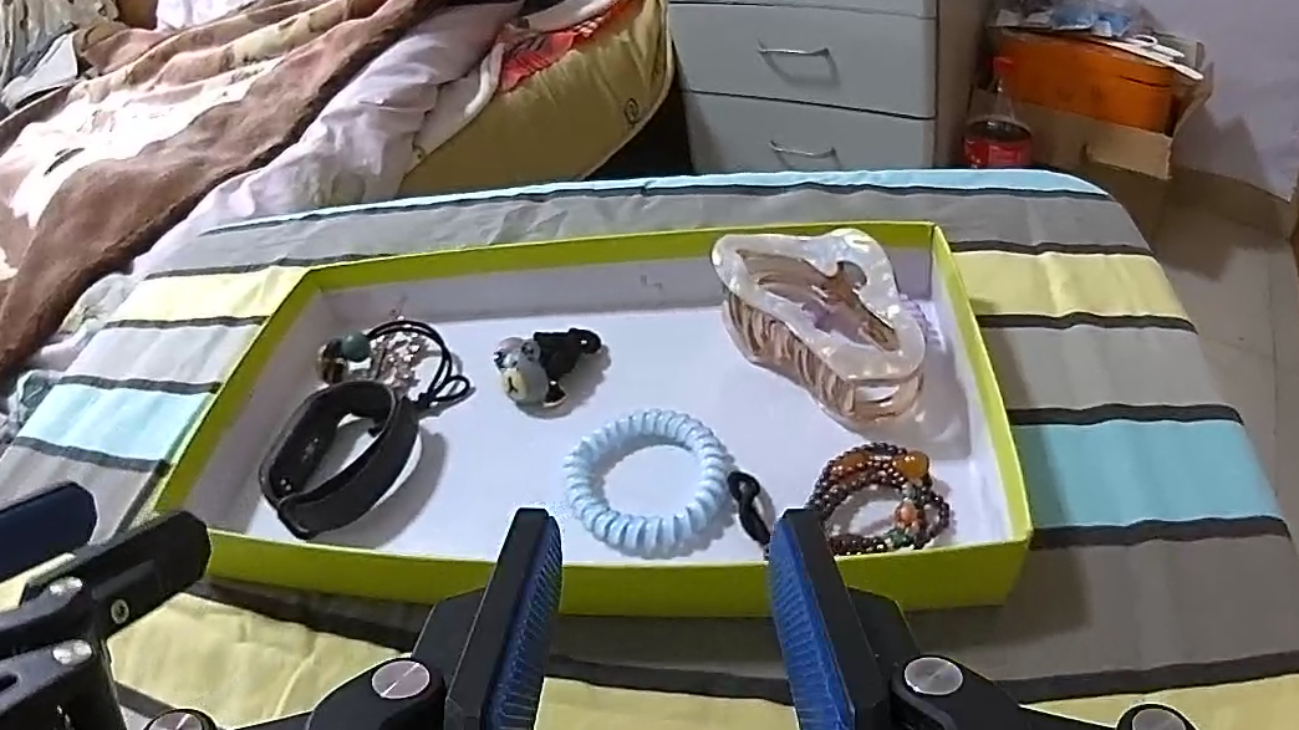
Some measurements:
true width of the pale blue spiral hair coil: 5.1 centimeters.
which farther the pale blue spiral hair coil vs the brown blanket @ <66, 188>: The brown blanket.
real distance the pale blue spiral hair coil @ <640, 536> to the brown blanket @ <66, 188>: 88.8 centimeters.
